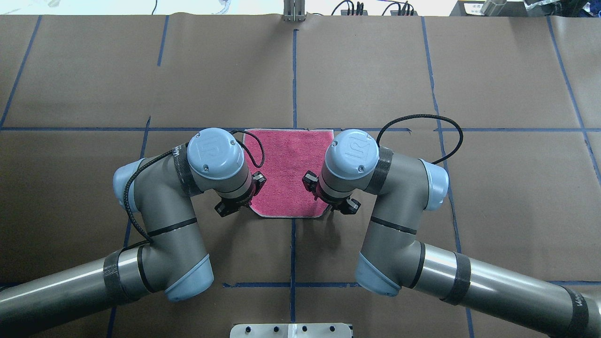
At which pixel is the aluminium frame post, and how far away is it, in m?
(294, 10), 0.991 m
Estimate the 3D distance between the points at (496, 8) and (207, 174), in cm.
111.4
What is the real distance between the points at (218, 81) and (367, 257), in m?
0.68
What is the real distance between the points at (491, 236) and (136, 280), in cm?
77.0
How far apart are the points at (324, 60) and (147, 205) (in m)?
0.69
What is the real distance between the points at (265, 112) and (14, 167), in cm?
66.6
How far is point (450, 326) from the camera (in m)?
0.73
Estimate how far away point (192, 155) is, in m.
0.47
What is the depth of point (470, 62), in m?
0.98
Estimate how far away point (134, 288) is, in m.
0.47
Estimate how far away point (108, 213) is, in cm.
81.1
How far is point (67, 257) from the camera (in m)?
0.77
